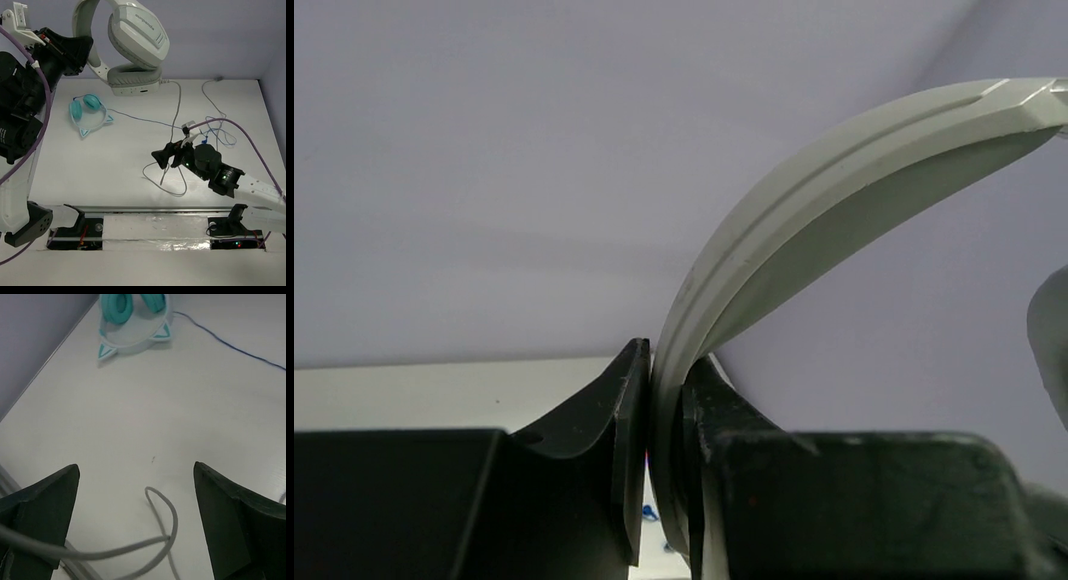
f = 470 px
Question: Find the difference in distance from the camera, pixel (404, 312) versus pixel (899, 193). Reply in plain English.
Answer: Close to 0.591 metres.

Question: distance camera pixel (892, 38)
Reply in plain English.
Answer: About 0.742 metres.

Question: What's the distance between pixel (892, 38) and pixel (899, 193)? Reply in plain English.
Answer: Approximately 0.787 metres.

